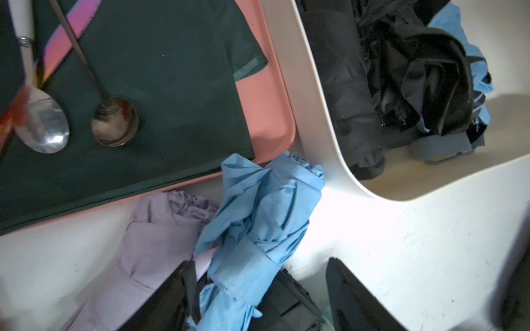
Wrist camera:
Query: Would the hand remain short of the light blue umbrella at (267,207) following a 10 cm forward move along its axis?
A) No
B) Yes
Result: A
